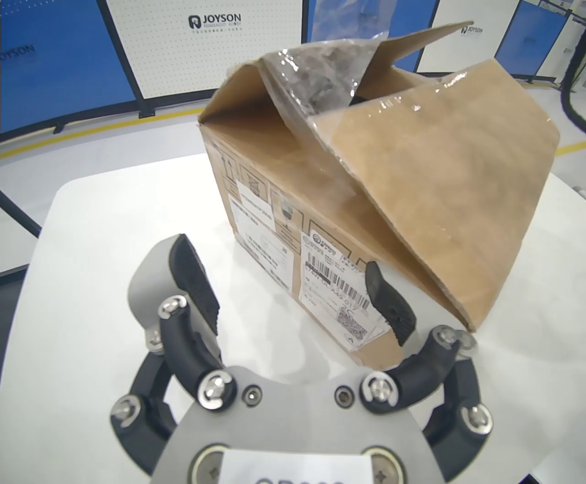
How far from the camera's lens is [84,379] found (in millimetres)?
203

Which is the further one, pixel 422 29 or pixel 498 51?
pixel 498 51

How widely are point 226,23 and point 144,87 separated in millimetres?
863

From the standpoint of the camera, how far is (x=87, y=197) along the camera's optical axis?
352 mm

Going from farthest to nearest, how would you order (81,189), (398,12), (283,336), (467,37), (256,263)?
(467,37) → (398,12) → (81,189) → (256,263) → (283,336)

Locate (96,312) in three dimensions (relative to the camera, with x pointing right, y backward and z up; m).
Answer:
(-0.238, -0.244, -0.083)

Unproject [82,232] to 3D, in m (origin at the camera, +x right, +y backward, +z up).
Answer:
(-0.324, -0.310, 0.014)

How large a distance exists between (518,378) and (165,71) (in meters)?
2.58

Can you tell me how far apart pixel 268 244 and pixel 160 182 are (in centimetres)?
30.1

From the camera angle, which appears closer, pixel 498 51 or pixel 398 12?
pixel 398 12

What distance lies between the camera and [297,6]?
171.5 centimetres

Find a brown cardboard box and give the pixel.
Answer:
[438, 192]

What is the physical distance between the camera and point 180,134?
67.30 inches

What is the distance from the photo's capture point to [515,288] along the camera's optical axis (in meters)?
0.28

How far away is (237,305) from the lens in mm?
256

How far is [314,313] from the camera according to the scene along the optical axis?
0.737 ft

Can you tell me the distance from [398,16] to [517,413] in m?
3.16

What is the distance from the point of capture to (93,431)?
178 mm
